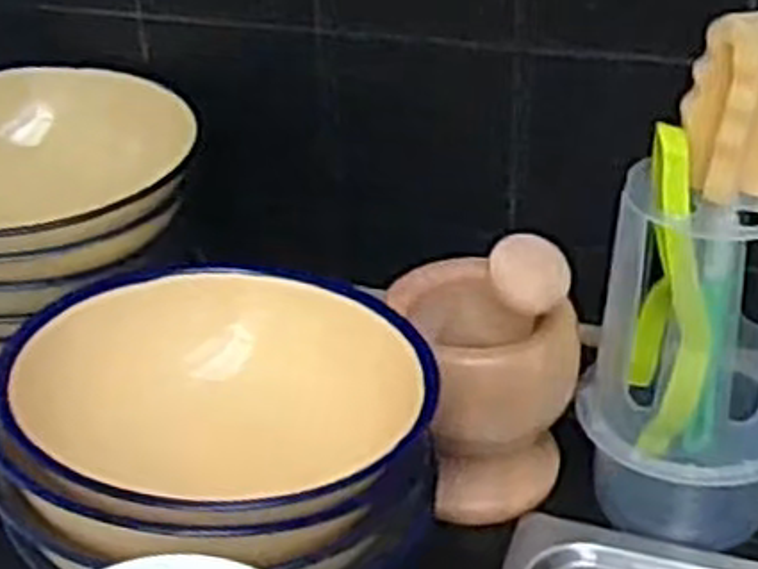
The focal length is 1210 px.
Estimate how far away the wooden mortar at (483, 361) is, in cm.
62.0
